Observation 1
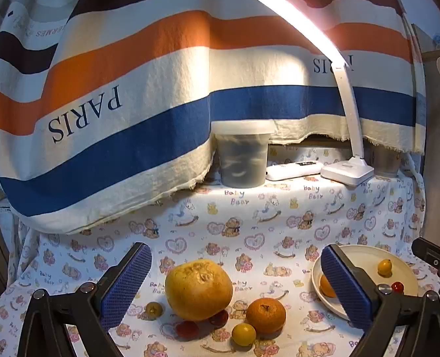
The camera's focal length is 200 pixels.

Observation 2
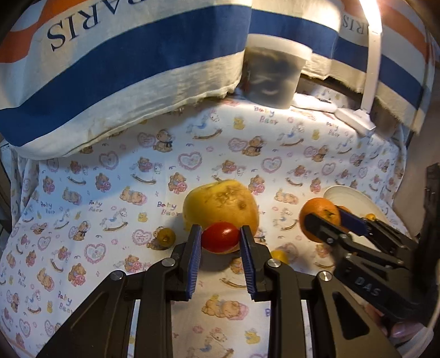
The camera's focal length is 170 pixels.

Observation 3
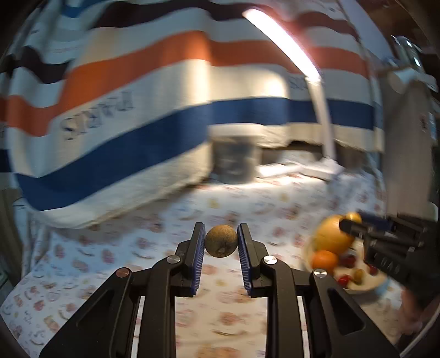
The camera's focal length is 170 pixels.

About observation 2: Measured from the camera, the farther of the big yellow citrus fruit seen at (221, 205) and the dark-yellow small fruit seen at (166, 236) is the dark-yellow small fruit.
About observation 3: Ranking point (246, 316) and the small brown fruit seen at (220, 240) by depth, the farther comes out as point (246, 316).
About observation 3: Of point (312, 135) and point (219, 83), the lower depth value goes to point (219, 83).
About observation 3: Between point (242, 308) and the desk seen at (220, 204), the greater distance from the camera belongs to the desk seen at (220, 204).
